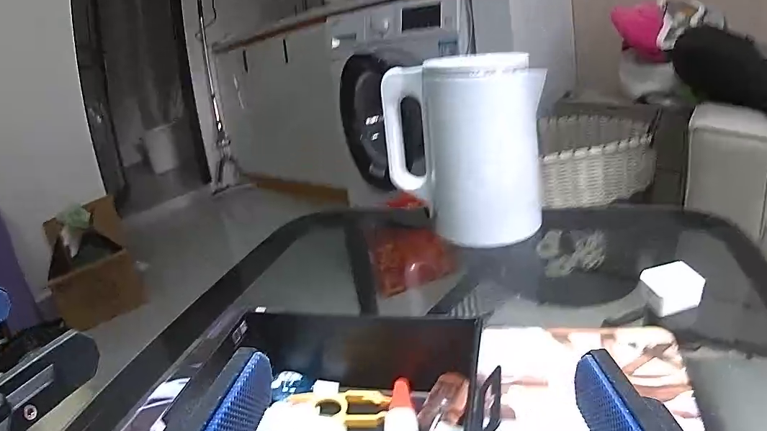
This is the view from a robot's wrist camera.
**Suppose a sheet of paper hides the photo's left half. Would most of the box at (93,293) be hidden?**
Yes

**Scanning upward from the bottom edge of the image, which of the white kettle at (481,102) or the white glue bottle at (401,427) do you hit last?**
The white kettle

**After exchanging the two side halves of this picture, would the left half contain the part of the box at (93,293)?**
No

